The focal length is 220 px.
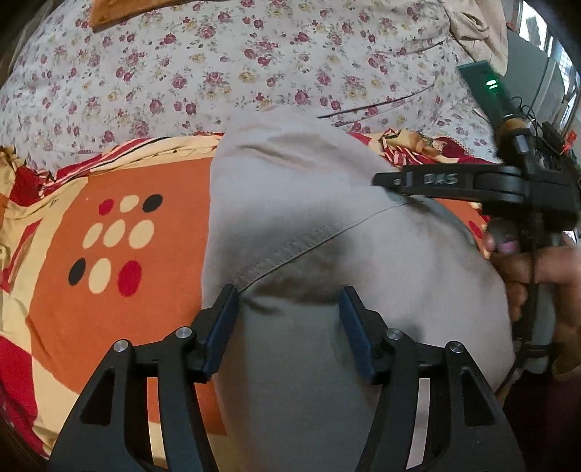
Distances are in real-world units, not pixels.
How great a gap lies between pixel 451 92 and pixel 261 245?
664mm

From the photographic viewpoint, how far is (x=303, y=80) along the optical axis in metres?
0.330

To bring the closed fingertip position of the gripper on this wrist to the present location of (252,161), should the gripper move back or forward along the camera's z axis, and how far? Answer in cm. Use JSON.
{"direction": "forward", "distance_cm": 3.4}

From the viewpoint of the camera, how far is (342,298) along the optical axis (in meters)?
0.108

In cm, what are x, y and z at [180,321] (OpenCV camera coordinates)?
(-8.0, 6.1, 14.5)

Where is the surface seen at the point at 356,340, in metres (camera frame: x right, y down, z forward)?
(0.028, 0.041, 0.081)

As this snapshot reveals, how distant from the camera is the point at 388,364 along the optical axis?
0.062m

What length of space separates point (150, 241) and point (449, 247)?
0.257 metres

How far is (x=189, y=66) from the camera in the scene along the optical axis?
0.916 feet

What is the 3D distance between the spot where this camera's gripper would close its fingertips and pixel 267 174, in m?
0.086

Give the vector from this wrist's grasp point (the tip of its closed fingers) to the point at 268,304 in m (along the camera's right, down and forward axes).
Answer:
(-0.010, -0.001, -0.019)

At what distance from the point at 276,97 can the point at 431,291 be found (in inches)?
14.54

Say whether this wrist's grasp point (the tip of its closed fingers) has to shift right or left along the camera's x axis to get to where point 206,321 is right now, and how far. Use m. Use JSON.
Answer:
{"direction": "left", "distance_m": 0.033}

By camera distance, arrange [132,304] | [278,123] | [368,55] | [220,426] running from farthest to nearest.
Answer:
[368,55] → [278,123] → [132,304] → [220,426]

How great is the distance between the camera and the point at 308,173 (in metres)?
0.158

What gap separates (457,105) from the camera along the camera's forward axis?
0.410m

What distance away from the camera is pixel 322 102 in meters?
0.355

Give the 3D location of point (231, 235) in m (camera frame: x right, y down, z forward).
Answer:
(-0.034, -0.002, 0.131)

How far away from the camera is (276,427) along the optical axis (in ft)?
0.255

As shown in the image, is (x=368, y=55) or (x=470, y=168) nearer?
(x=470, y=168)

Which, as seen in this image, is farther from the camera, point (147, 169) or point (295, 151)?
point (147, 169)

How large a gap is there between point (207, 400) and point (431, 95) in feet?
2.181

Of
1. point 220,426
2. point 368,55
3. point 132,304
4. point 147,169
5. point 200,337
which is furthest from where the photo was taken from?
point 368,55

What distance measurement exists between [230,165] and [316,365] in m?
0.151

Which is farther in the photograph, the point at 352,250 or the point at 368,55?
the point at 368,55

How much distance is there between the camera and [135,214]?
213 mm

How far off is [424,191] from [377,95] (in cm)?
37.0
